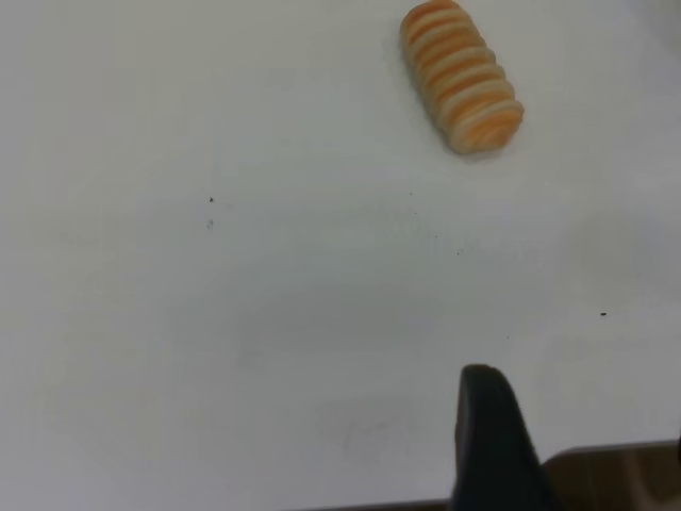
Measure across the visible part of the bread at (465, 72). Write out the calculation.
Real span: about 6.3 cm
Edge pixels: (423, 96), (495, 56)
Apparent span = sqrt((495 - 423)^2 + (96 - 56)^2) = 82 px
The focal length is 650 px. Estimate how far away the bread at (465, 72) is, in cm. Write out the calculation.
Depth = focal length * real span / apparent span = 650 * 6.3 / 82 = 49.9 cm
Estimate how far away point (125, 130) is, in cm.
53.7
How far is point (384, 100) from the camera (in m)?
0.551
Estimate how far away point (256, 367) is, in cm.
44.6
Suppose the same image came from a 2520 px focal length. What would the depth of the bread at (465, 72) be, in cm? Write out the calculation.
Depth = focal length * real span / apparent span = 2520 * 6.3 / 82 = 193.6 cm
